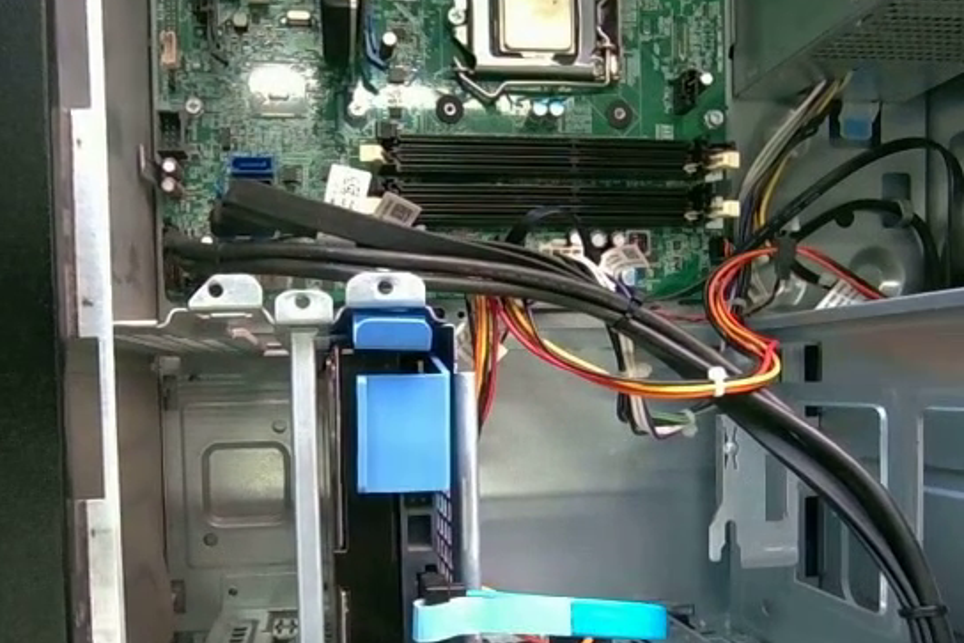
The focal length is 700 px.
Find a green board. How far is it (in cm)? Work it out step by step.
Pixel: (222, 78)
Endpoints: (158, 104), (723, 104)
Size in pixels = 723 - 158 = 565 px
Physical size ~ 24.3 cm
Depth = focal length * physical size / size in pixels = 700 * 24.3 / 565 = 30.1 cm
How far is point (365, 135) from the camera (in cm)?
29.0
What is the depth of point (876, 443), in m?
0.23
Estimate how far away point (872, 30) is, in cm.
25.9
